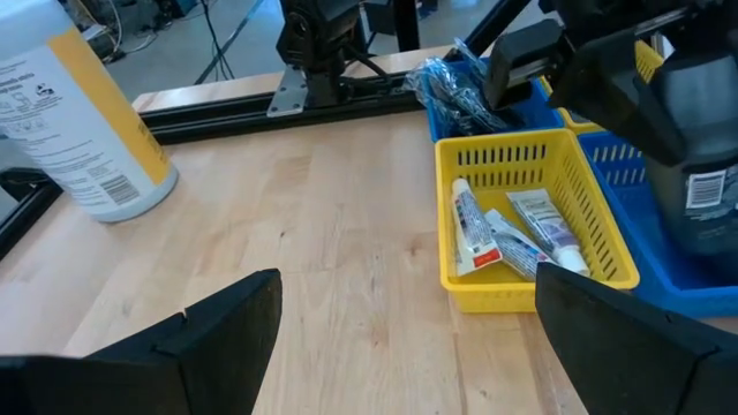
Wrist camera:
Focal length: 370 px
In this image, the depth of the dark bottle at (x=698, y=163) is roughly 20.3 centimeters.
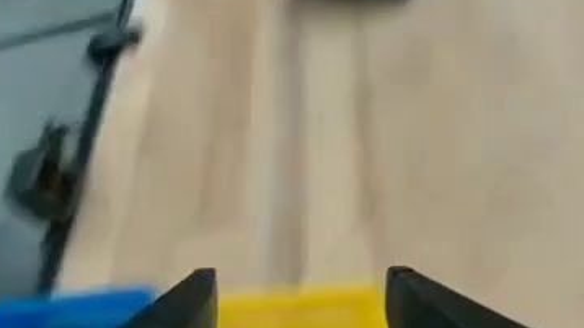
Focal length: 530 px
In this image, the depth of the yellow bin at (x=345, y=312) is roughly 26.0 centimeters.
